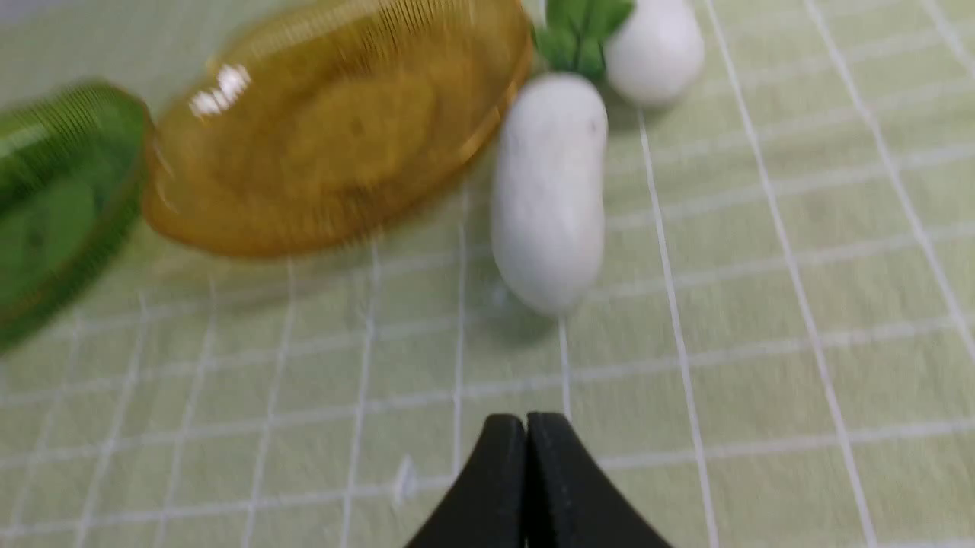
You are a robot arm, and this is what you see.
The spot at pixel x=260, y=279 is 0.000m above the table.
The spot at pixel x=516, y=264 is 0.035m above the table.
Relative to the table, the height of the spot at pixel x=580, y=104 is 0.050m.
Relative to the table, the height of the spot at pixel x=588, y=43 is 0.043m.
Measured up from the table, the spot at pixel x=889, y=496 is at 0.000m.
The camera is 0.252m above the table.
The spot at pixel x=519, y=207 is 0.046m above the table.
